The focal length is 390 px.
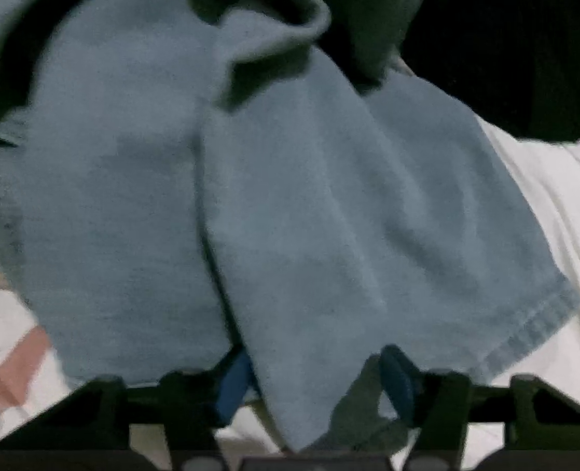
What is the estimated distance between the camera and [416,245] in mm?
191

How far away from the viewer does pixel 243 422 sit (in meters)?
0.17

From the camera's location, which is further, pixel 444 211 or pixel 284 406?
pixel 444 211

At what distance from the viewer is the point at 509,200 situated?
222 millimetres

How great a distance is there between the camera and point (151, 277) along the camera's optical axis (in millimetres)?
145

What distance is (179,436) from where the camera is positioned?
71mm

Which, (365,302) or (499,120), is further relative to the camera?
(499,120)

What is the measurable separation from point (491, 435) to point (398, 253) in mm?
120

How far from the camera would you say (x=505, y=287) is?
0.19 metres

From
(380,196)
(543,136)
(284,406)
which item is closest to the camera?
(284,406)

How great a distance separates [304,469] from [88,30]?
19.3cm

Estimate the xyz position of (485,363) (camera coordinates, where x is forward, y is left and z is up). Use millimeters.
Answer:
(171, -99, -64)

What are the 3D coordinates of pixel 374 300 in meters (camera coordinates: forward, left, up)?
(0.174, -0.039, -0.030)

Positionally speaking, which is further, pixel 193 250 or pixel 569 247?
pixel 569 247

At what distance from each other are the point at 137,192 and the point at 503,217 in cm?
20.6

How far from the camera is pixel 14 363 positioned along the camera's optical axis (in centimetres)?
17.1

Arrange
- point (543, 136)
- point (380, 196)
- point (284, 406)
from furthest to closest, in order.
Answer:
point (543, 136) > point (380, 196) > point (284, 406)

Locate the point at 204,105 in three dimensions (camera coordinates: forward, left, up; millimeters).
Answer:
(155, 37, 55)

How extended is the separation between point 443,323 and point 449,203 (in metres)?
0.07

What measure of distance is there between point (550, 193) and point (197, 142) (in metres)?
0.26

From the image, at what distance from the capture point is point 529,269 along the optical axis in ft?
0.66

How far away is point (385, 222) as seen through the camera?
0.19m

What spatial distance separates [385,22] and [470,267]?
0.517 ft
